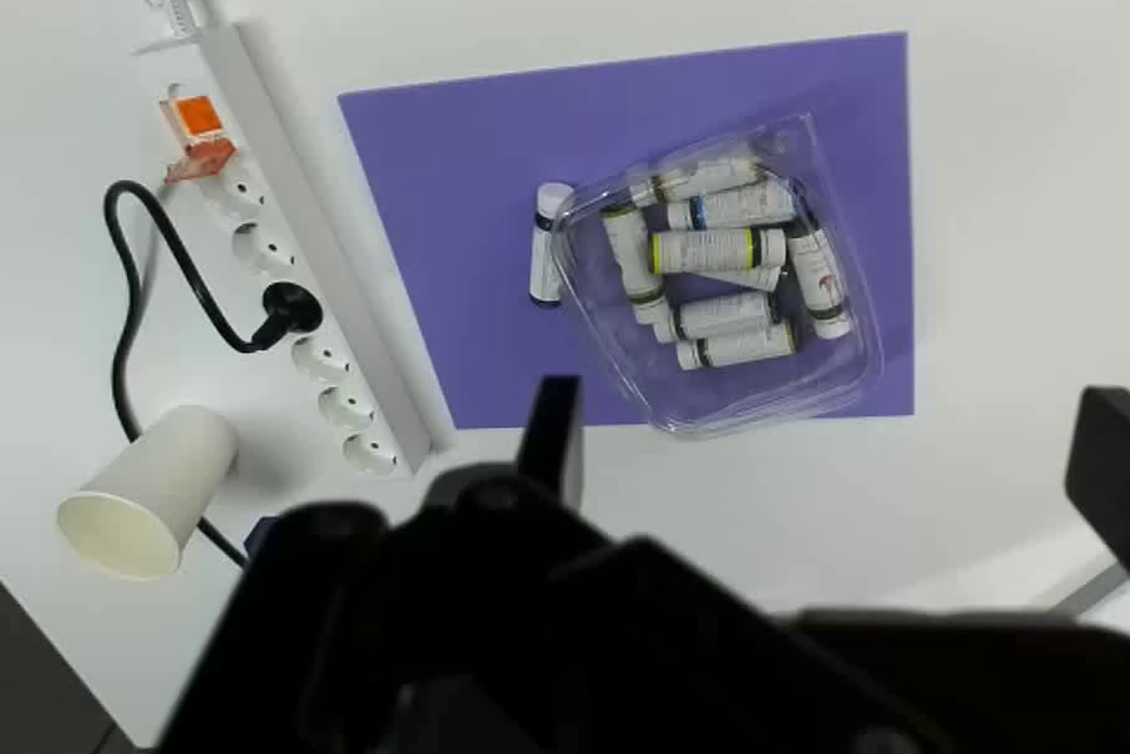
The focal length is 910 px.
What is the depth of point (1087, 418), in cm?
15.8
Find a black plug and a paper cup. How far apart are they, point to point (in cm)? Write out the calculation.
Black plug: at (288, 308), depth ≈ 59.3 cm
Paper cup: at (160, 480), depth ≈ 65.1 cm
Offset in the image plane ≈ 16.8 cm
Depth offset = 65.1 - 59.3 = 5.8 cm
Straight-line distance = sqrt(offset in the image plane^2 + depth offset^2) = sqrt(16.8^2 + 5.8^2) = 17.8 cm
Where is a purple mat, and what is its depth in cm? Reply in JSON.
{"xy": [459, 168], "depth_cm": 56.3}
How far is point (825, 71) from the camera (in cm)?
50.2
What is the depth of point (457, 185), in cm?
57.0
